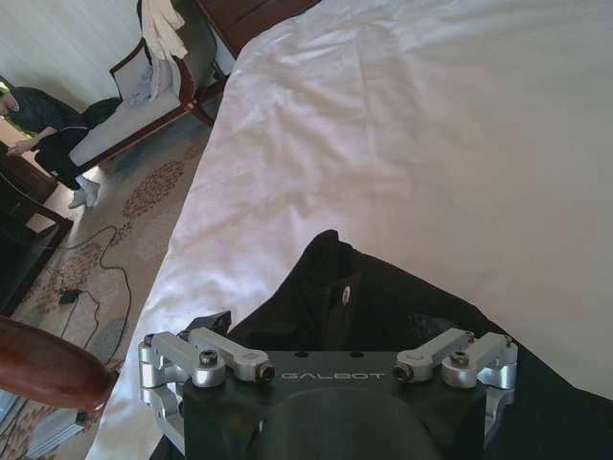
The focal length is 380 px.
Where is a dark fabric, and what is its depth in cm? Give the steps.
Position in the image: (41, 110)
Edges: (38, 132), (52, 98)
Size in pixels = sqrt((52 - 38)^2 + (132 - 98)^2) = 37 px
True size: about 31.2 cm
Depth = focal length * true size / size in pixels = 380 * 31.2 / 37 = 320.4 cm
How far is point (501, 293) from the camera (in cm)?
32.3
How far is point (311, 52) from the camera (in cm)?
95.3
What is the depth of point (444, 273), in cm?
36.0
